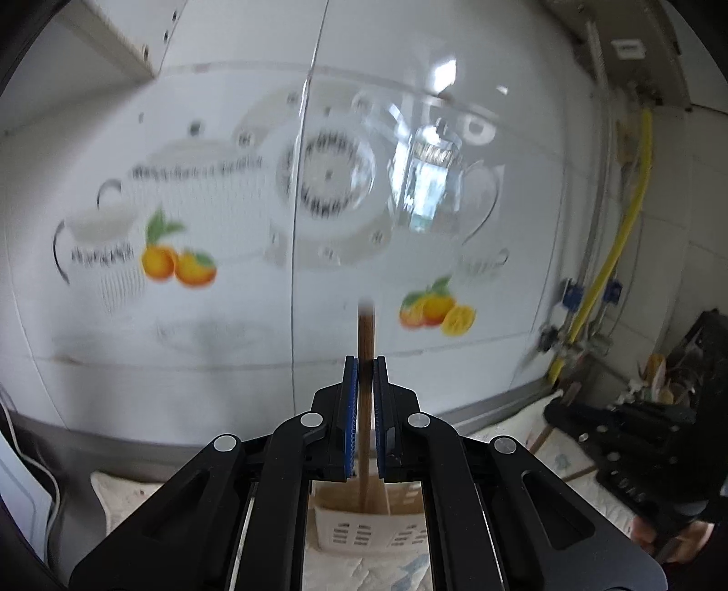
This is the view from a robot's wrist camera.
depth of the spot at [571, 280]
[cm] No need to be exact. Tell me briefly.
34 cm, roughly.
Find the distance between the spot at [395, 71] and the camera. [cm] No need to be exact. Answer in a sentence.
That's 18 cm.
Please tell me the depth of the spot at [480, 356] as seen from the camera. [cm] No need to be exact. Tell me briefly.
33 cm.
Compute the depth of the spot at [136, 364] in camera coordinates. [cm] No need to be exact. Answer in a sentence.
Its depth is about 19 cm.
